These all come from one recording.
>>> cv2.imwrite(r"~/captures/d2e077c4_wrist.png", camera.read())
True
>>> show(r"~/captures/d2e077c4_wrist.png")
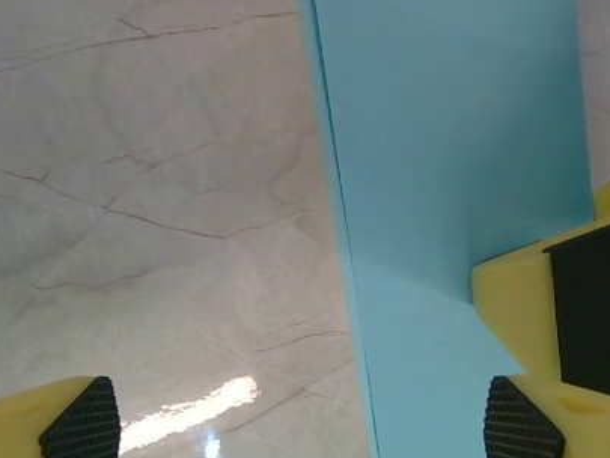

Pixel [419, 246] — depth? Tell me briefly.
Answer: The depth at pixel [419, 246] is 17.8 centimeters.
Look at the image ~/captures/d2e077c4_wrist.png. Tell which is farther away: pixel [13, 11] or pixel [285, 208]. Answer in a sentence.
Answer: Of pixel [13, 11] and pixel [285, 208], the one farther from the camera is pixel [285, 208].
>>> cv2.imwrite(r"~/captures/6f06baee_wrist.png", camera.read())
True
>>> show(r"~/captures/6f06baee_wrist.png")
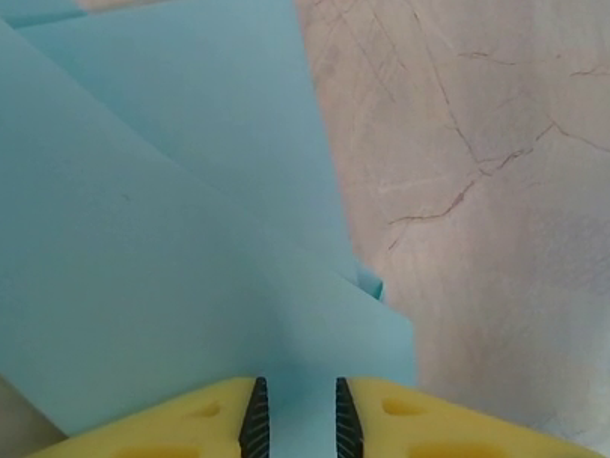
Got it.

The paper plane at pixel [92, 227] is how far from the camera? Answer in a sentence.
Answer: The distance between the lens and the paper plane at pixel [92, 227] is 7.4 centimeters.
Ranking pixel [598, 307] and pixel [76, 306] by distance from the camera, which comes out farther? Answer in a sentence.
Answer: Between pixel [76, 306] and pixel [598, 307], the one that lies farther from the camera is pixel [598, 307].
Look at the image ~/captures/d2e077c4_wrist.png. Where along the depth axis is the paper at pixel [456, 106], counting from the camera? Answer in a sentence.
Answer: The distance between the camera and the paper at pixel [456, 106] comes out to 17.7 centimeters.
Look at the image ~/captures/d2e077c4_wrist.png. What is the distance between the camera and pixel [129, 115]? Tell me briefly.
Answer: Measured from the camera, pixel [129, 115] is 13.0 centimeters away.
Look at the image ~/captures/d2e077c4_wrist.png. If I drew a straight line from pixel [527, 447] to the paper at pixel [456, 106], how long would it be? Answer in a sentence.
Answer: Measured in 3D, the distance from pixel [527, 447] to the paper at pixel [456, 106] is 11.8 centimeters.
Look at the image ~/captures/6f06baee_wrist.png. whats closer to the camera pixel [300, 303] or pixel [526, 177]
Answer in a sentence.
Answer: Comparing pixel [300, 303] and pixel [526, 177], the smaller distance from the camera belongs to pixel [300, 303].
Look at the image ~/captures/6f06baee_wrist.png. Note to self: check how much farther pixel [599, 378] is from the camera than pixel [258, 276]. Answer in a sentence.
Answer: The additional distance from the camera to pixel [599, 378], beyond pixel [258, 276], is 11.1 centimeters.
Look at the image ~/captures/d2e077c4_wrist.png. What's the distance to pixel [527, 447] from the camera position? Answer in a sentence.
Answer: The distance between the camera and pixel [527, 447] comes out to 8.1 centimeters.
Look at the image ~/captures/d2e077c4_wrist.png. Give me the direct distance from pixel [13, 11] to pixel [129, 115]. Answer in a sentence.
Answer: Pixel [129, 115] lies at a distance from pixel [13, 11] of about 3.1 centimeters.
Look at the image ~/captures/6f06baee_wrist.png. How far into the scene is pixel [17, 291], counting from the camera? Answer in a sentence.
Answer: Relative to the camera, pixel [17, 291] sits at a depth of 6.9 centimeters.
